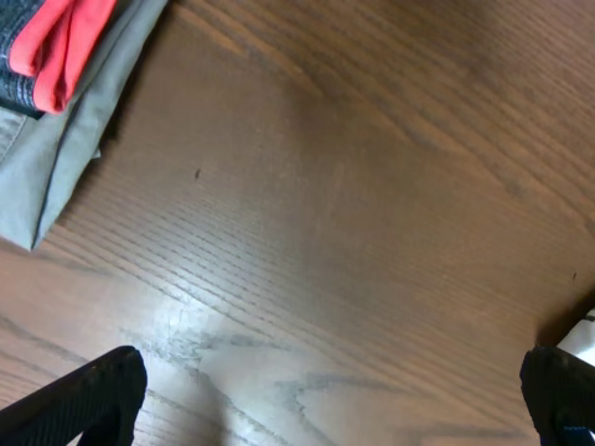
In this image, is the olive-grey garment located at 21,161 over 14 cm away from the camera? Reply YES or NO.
YES
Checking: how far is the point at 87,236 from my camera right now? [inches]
about 11.8 in
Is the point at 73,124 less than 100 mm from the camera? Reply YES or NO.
NO
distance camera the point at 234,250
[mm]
about 305 mm
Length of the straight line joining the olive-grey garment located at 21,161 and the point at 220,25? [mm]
about 152 mm
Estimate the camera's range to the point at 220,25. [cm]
about 28.6 cm
